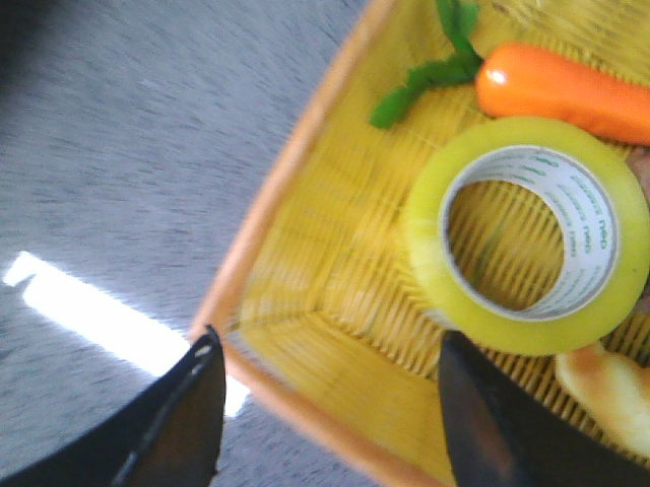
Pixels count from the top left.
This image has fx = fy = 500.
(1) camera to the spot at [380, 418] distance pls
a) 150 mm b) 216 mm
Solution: b
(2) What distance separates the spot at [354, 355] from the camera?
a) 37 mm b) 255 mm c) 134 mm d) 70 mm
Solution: b
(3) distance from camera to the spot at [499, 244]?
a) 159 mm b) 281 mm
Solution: b
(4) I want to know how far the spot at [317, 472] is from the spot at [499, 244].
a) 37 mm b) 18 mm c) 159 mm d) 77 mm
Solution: c
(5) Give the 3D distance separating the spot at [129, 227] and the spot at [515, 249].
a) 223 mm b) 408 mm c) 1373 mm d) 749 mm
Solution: a
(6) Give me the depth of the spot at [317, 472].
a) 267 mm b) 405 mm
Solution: a
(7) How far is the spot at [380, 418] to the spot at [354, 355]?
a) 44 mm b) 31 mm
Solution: a
